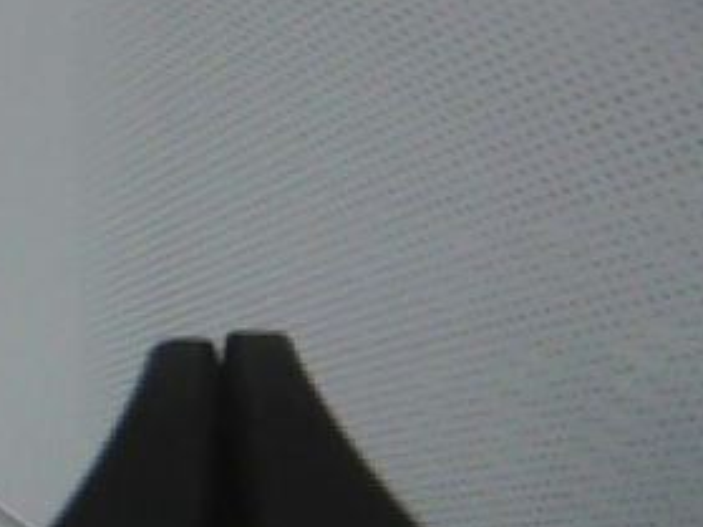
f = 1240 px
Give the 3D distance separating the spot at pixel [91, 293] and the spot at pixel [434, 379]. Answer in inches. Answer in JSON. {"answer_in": 3}
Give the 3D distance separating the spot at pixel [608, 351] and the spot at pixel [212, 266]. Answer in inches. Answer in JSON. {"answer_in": 3}
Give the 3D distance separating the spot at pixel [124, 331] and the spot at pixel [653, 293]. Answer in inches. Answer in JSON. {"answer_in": 5}
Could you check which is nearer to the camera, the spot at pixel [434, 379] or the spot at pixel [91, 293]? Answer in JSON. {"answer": "spot at pixel [434, 379]"}
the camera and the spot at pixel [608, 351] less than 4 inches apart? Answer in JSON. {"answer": false}
